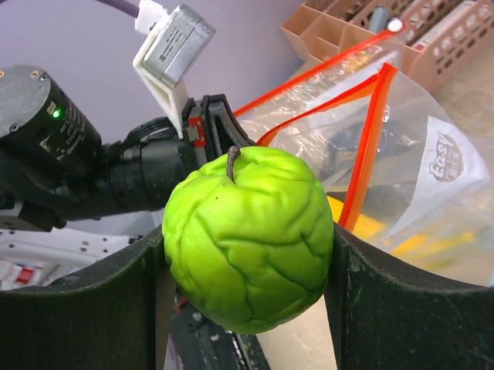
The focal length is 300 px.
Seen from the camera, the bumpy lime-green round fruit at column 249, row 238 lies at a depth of 9.2 centimeters.
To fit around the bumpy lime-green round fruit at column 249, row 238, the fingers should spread 5.9 centimeters.
